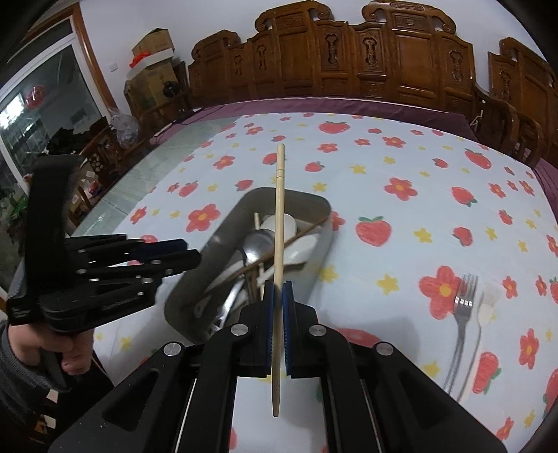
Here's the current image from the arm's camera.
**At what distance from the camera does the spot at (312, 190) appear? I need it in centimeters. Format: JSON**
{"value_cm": 34.6}

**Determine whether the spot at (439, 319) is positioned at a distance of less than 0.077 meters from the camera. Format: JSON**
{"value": false}

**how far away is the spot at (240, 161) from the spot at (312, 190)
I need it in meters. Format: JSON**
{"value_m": 0.208}

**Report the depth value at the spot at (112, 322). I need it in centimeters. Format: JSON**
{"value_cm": 25.9}

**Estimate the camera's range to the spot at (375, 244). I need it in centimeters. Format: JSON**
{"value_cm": 25.4}

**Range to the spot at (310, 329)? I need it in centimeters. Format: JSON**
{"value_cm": 8.0}

